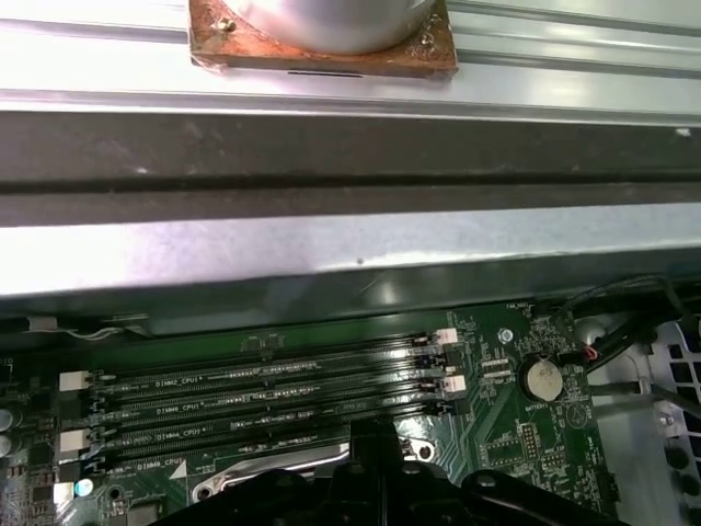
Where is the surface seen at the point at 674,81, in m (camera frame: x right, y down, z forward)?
(0.246, -0.140, 0.324)

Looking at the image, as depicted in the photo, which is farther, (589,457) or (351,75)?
(351,75)

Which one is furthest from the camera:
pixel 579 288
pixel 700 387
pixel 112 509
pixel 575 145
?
pixel 700 387

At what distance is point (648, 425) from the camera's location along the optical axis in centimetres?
24.2

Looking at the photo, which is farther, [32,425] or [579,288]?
[579,288]

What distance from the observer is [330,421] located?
18.6 centimetres

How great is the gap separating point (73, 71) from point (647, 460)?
369 millimetres

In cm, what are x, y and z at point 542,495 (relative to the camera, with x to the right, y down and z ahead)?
(4.5, 5.3, 10.0)

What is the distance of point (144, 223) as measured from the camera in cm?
4.4

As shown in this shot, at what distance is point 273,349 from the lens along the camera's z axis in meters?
0.188

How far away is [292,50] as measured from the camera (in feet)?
0.790

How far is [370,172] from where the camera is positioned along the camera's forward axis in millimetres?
50

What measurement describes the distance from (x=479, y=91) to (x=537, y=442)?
20.9 cm

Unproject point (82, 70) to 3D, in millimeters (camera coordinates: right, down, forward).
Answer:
(-136, -101, 220)

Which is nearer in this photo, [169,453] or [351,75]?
[169,453]

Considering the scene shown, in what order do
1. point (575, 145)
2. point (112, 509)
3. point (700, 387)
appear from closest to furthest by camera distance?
point (575, 145), point (112, 509), point (700, 387)

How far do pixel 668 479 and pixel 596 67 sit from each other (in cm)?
27.0

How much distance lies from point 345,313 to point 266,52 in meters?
0.151

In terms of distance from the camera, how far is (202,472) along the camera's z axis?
17.1 cm

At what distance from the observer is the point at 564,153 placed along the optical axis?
5.7 cm

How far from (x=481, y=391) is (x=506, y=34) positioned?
240mm

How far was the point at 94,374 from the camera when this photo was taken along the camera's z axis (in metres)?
0.160

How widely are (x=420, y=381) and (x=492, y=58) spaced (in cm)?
22.0
